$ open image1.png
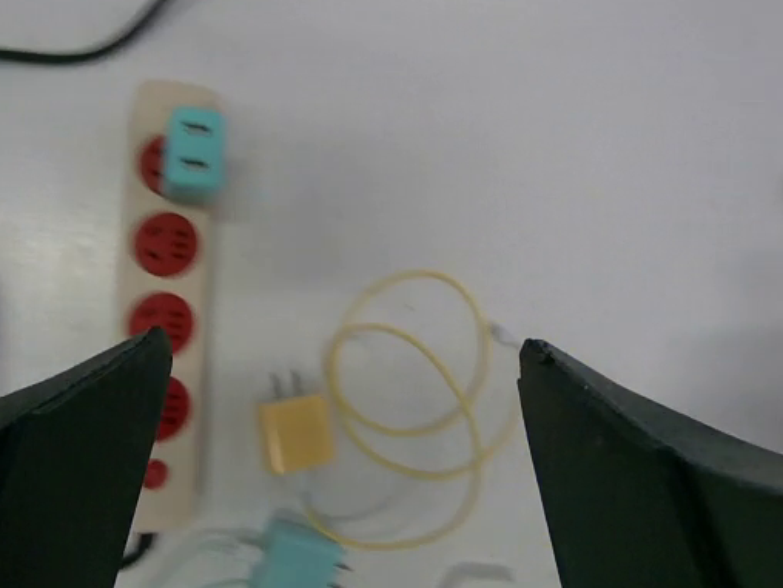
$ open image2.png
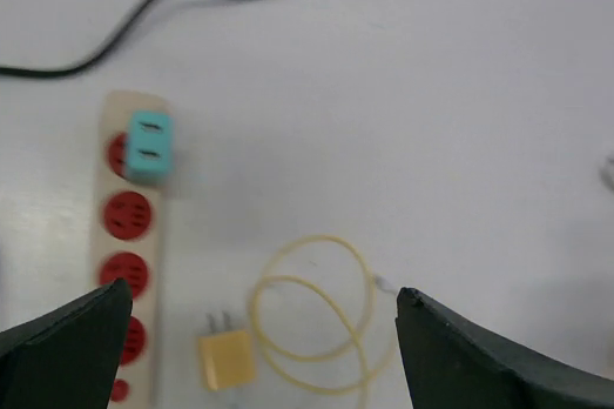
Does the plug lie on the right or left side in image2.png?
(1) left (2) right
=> (1) left
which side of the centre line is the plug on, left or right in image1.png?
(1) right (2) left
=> (2) left
